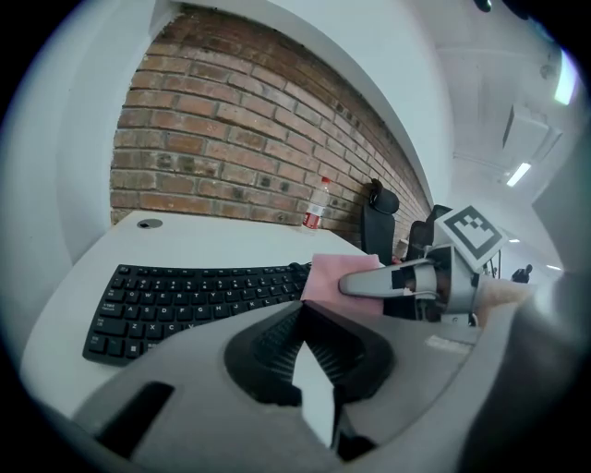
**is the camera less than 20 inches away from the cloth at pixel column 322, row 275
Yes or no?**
Yes

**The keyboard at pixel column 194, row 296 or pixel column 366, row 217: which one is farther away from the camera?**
Pixel column 366, row 217

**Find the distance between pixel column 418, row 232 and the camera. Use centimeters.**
About 85.9 centimeters

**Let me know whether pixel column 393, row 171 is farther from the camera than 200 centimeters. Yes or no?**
No

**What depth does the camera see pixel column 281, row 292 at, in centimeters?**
About 18.2 centimeters

